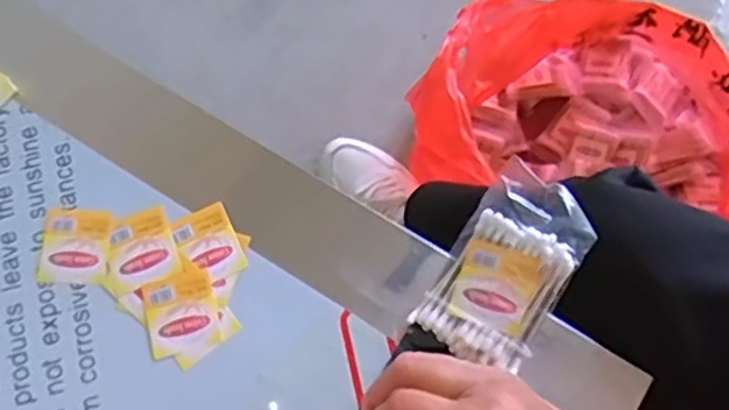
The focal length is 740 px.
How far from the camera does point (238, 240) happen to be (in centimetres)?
42.9

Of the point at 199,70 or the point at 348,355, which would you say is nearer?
the point at 348,355

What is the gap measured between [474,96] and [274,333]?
427mm

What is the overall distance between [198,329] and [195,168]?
0.316 feet

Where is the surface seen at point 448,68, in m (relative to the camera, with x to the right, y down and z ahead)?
(0.084, -0.136, 0.738)

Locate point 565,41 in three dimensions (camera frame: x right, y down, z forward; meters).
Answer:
(0.208, -0.170, 0.769)

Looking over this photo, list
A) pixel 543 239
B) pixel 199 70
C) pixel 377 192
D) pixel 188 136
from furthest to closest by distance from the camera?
pixel 199 70 > pixel 377 192 > pixel 188 136 > pixel 543 239

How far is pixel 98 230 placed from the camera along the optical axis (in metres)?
0.432

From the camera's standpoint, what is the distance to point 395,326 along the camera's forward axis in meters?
0.410

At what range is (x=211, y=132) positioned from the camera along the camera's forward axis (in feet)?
1.458

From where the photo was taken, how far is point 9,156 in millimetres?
448

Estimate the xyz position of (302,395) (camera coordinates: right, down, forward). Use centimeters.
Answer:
(-3.4, 10.3, 40.1)

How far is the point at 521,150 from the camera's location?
909 mm

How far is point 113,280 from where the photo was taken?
424mm

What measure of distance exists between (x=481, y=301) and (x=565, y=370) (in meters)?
0.061

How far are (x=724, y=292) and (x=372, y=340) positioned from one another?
0.600ft

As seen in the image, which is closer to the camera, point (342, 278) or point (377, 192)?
point (342, 278)

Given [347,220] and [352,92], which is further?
[352,92]

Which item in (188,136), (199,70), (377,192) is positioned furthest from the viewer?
(199,70)

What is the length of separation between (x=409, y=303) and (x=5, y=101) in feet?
0.905

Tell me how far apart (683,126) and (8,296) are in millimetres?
725

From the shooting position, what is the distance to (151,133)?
0.453 metres

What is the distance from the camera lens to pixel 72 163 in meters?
0.447
